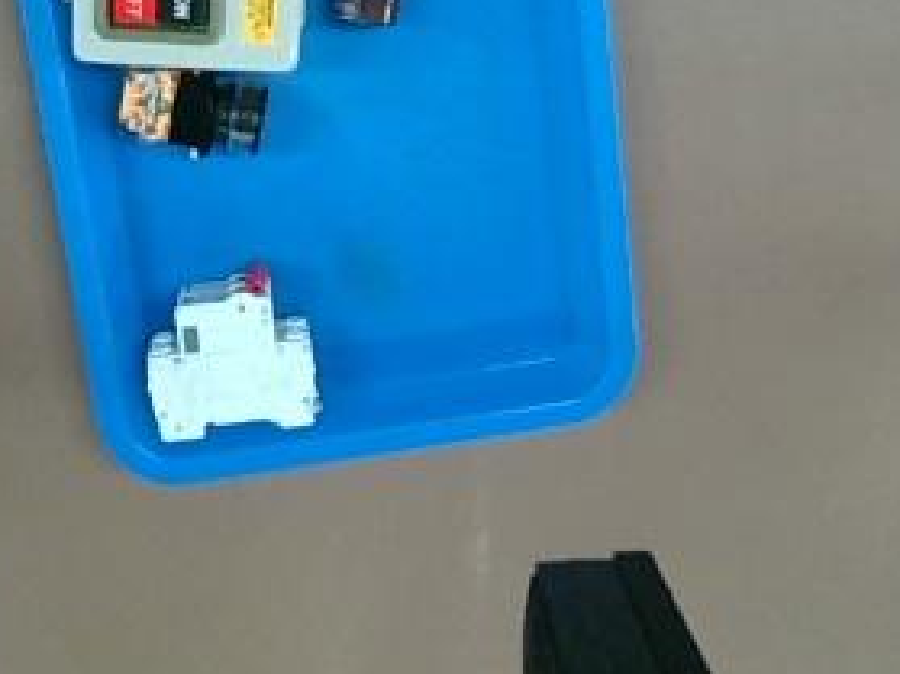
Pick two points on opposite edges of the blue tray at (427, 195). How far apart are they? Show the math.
Physical size ~ 26.2 cm
Edge pixels: (45, 143), (612, 69)
Apparent size = sqrt((612 - 45)**2 + (143 - 69)**2) = 572 px
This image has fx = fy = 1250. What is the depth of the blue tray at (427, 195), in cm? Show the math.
Depth = focal length * physical size / apparent size = 1250 * 26.2 / 572 = 57.3 cm
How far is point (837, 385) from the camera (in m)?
0.648
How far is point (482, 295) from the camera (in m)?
0.627
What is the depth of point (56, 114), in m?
0.566
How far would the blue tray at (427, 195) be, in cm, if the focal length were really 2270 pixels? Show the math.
Depth = focal length * physical size / apparent size = 2270 * 26.2 / 572 = 104.0 cm
